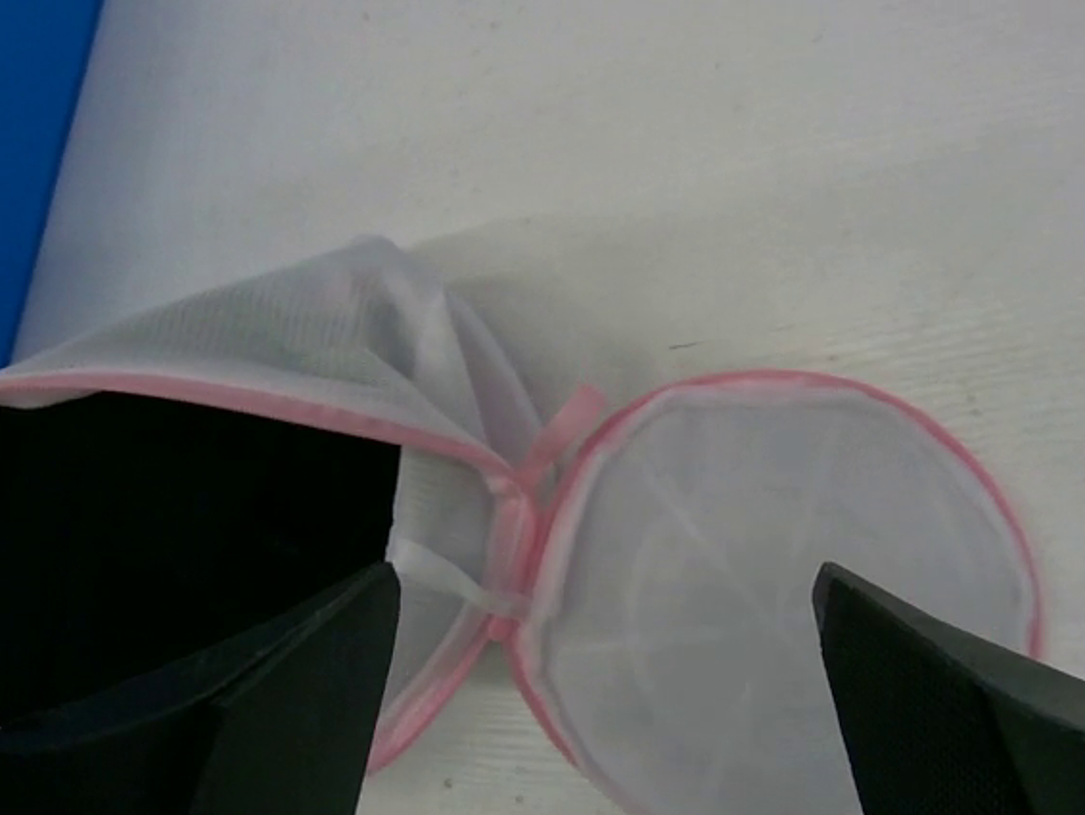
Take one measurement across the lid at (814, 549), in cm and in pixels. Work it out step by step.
Physical size ≈ 17.3 cm
Edge pixels: (603, 789), (929, 420)
Apparent size = √((929 − 603)² + (789 − 420)²) = 492 px
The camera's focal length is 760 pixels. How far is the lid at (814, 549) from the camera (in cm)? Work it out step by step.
Distance from the camera = focal length × physical size / apparent size = 760 × 17.3 / 492 = 26.7 cm
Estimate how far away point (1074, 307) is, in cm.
22.6
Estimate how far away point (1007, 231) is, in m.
0.233
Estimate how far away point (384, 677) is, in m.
0.140
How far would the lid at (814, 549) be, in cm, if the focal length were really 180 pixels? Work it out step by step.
Distance from the camera = focal length × physical size / apparent size = 180 × 17.3 / 492 = 6.3 cm
